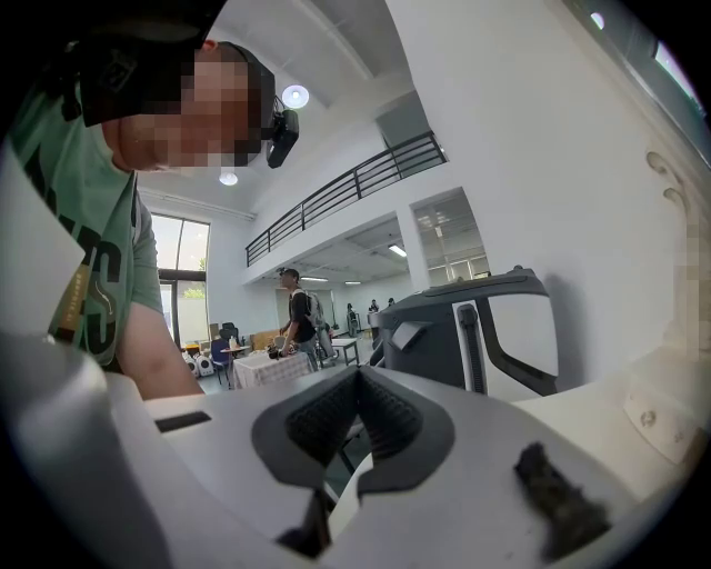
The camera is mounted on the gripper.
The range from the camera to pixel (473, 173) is 137 cm.
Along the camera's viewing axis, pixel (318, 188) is 350 cm out.
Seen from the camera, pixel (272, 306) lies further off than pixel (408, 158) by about 286 cm.
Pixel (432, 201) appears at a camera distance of 218 cm.
